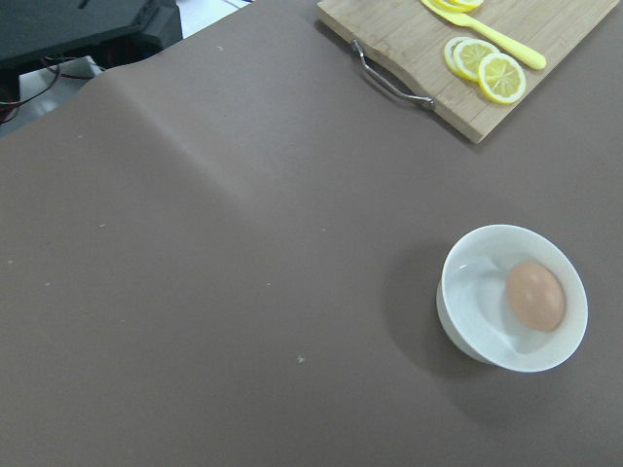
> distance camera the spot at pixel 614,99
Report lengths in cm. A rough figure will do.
Approximately 52 cm
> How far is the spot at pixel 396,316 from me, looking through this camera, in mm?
Approximately 388 mm
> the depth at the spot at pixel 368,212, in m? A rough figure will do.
Approximately 0.43 m
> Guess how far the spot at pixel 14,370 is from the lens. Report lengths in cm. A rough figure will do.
Approximately 34 cm
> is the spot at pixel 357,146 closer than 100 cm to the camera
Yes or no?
Yes
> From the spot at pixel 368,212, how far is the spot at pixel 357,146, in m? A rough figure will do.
Approximately 0.07 m
